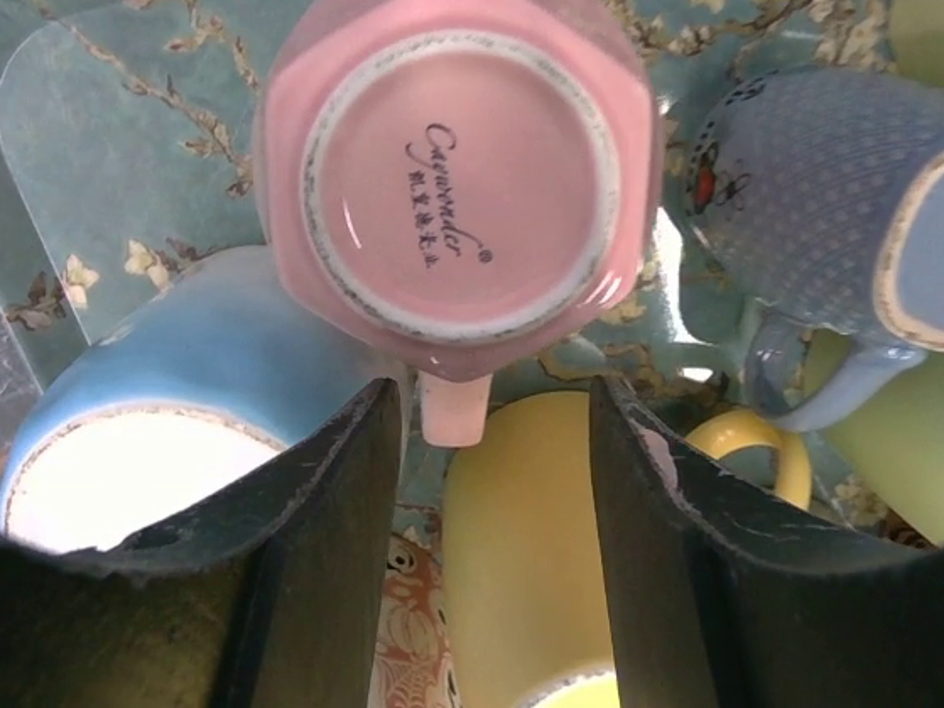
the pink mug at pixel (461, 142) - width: 6.7 centimetres
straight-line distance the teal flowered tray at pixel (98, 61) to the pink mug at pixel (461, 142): 14.9 centimetres
